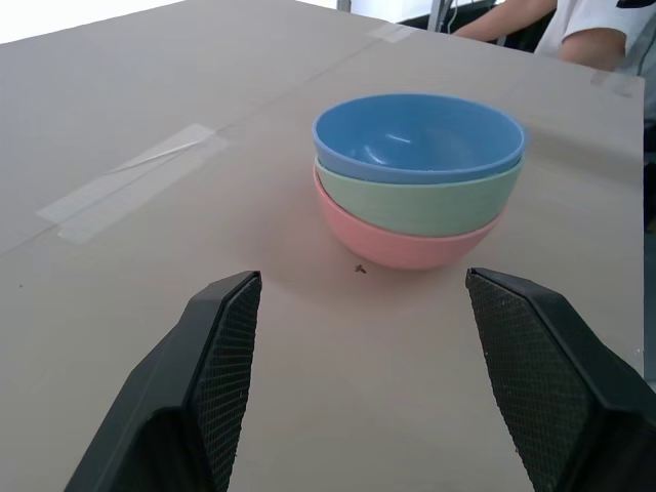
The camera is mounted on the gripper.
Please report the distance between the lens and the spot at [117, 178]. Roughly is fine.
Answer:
35 centimetres
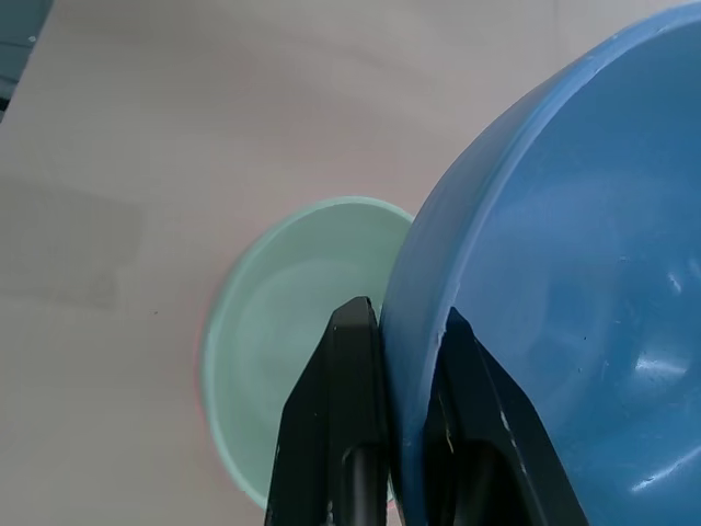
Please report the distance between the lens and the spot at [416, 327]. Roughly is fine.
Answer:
6 centimetres
